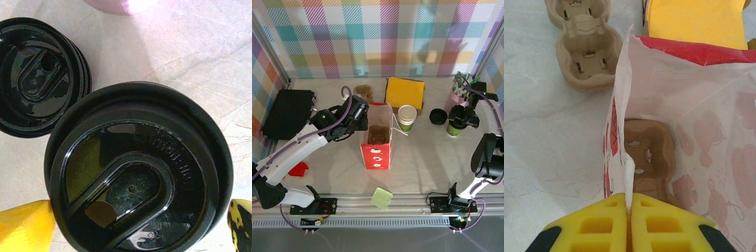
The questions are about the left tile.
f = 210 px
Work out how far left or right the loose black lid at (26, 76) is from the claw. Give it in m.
Left by 0.096 metres.
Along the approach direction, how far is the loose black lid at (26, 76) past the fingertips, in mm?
112 millimetres.
